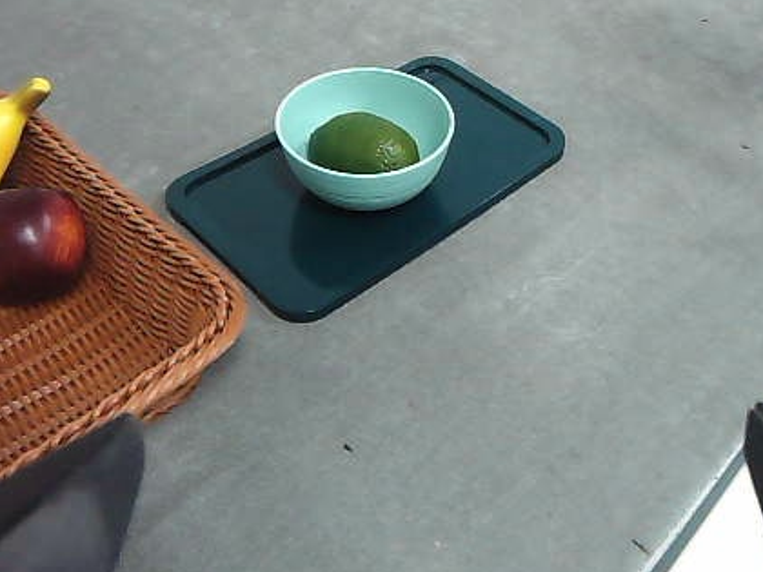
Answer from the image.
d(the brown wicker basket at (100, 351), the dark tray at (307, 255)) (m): 0.14
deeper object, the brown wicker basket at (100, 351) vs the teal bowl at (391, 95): teal bowl
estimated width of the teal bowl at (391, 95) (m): 0.12
